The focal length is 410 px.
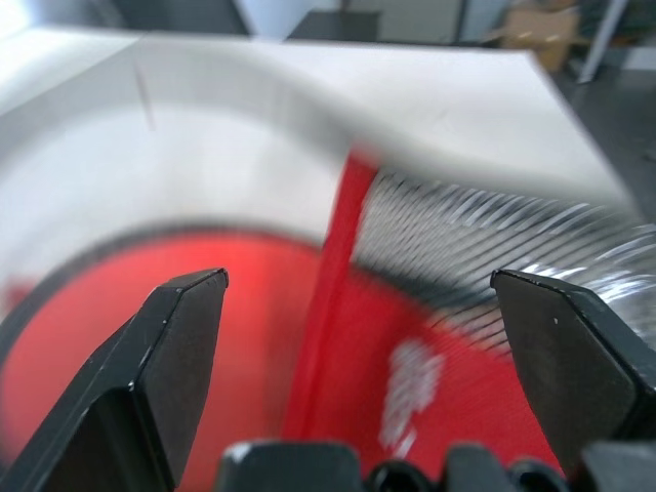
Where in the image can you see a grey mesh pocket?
(483, 237)

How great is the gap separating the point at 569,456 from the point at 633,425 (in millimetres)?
16

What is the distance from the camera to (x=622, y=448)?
0.05 m

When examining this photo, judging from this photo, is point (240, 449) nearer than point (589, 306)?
Yes

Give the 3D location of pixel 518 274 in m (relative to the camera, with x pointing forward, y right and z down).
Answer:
(0.096, 0.045, 0.006)

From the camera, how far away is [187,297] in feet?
0.25

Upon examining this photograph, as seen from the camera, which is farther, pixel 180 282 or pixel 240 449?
pixel 180 282

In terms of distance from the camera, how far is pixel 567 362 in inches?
2.91

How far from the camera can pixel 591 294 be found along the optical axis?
0.08 meters

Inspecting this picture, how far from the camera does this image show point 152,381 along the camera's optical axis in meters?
0.06

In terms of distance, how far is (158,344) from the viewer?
6.4cm

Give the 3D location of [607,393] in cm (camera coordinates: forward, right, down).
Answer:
(6.4, 4.4, 2.3)

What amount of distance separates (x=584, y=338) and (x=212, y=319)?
0.07m

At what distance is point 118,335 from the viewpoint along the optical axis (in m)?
0.07

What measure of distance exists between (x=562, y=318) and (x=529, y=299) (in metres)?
0.01

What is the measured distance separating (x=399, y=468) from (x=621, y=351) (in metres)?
0.04

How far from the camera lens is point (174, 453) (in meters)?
0.07
